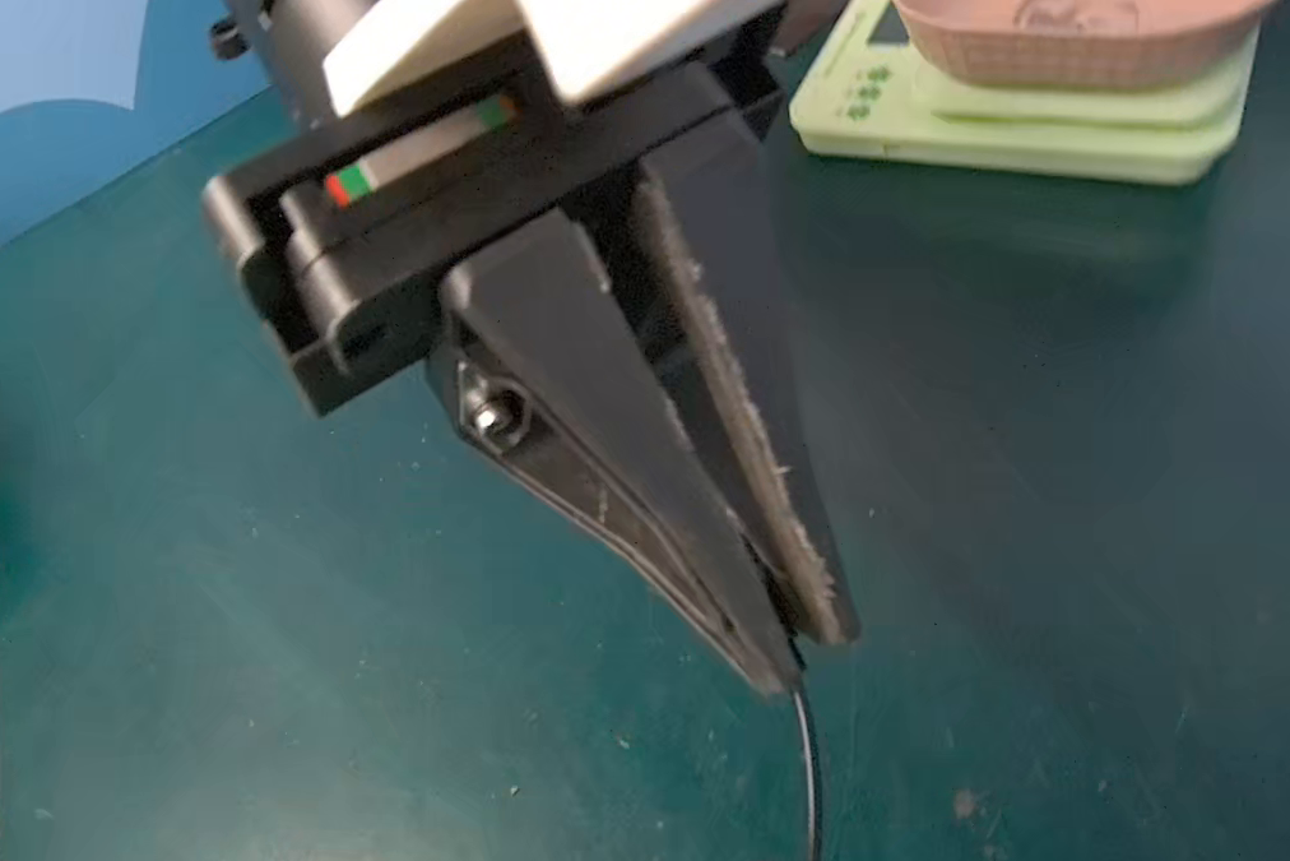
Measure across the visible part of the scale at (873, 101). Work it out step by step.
Physical span ≈ 19.4 cm
Edges: (816, 59), (1241, 123)
Apparent span = √((1241 − 816)² + (123 − 59)²) = 430 px
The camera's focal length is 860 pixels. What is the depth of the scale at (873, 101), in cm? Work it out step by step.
Distance = focal length × physical span / apparent span = 860 × 19.4 / 430 = 38.8 cm
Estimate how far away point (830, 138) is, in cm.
42.8
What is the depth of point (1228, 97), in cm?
33.5
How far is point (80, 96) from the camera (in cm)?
65.6
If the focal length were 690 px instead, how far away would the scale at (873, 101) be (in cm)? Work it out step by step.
Distance = focal length × physical span / apparent span = 690 × 19.4 / 430 = 31.1 cm
